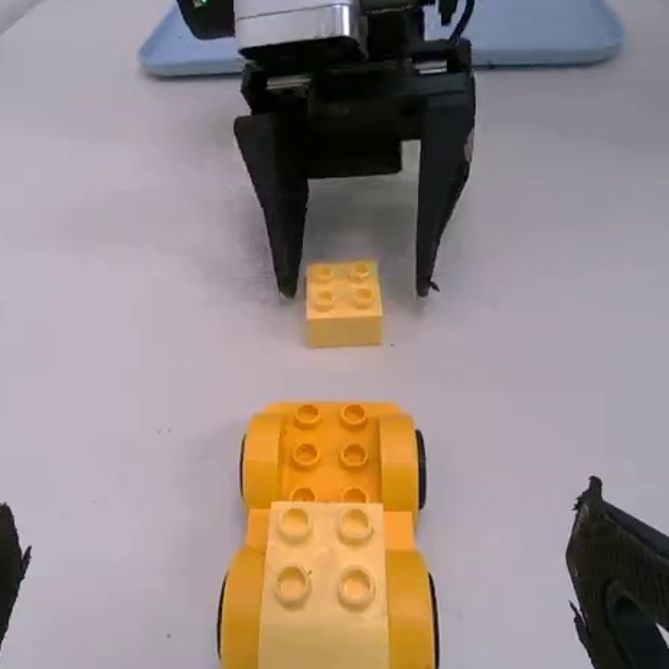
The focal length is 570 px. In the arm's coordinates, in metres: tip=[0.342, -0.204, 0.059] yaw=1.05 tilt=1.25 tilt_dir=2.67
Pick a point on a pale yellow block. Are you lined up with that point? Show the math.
Pale yellow block: at (322, 583)
Going straight down, the gripper lands at: (331, 642)
Error right in the image ≈ -0.001 m
Error up in the image ≈ 0.013 m
Image right, in the arm's axes = (cos(yaw), sin(yaw)) = (cos(1.05), sin(1.05)) = (0.498, 0.867)
Image up, in the arm's axes = (-sin(yaw), cos(yaw)) = (-0.867, 0.498)
Move = error right × image right + error up × image up = -0.001 × (0.498, 0.867) + 0.013 × (-0.867, 0.498) = (-0.012, 0.006) m
New position = tip + move = (0.342, -0.204) + (-0.012, 0.006) = (0.330, -0.198) m
Length of the move = √((-0.012)² + 0.006²) = 0.013 m
Lined up (within 0.02 m)? 0.013 < 0.02, so yes
